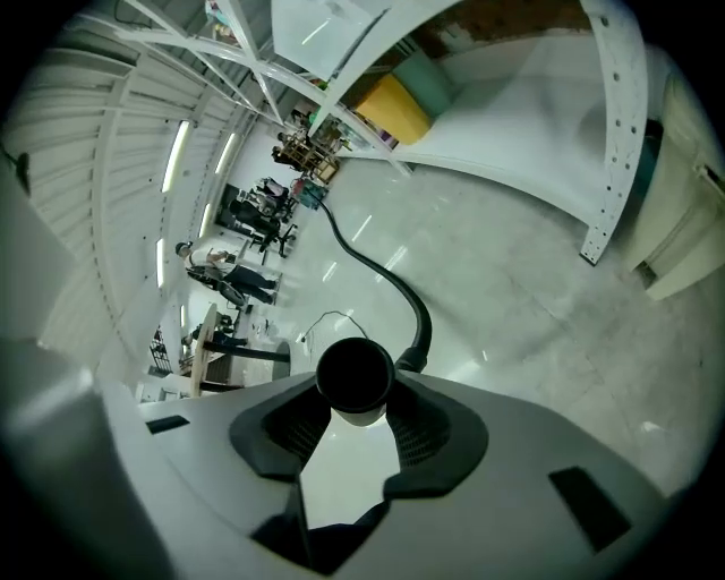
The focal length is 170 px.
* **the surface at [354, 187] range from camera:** 1.62 meters
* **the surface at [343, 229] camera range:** 1.47 meters
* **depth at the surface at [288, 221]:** 4.20 meters
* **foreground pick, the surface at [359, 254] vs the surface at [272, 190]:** the surface at [359, 254]
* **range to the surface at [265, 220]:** 2.51 meters
